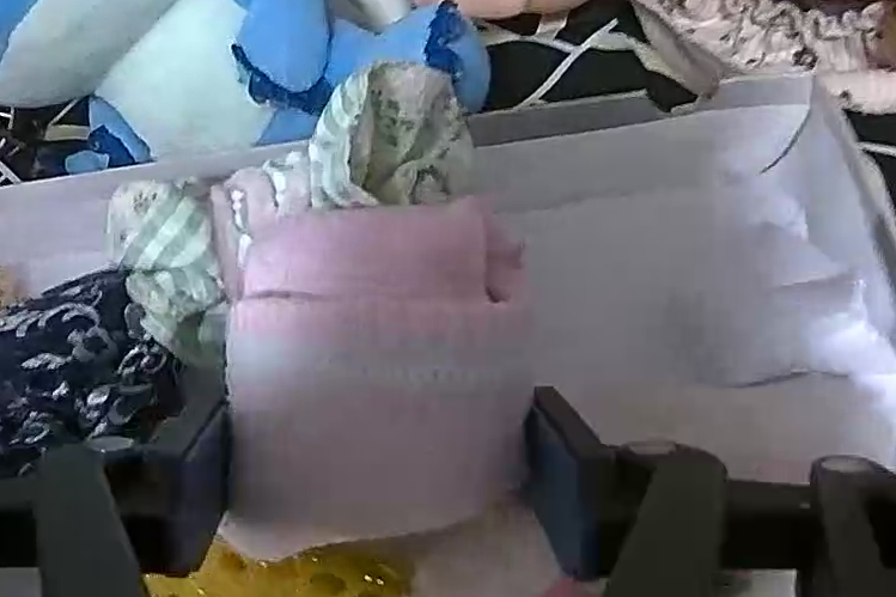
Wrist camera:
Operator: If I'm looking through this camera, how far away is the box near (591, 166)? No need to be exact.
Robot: 9 in.
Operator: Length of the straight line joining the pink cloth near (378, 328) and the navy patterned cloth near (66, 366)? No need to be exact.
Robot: 4 in.
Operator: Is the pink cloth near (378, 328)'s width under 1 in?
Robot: No.
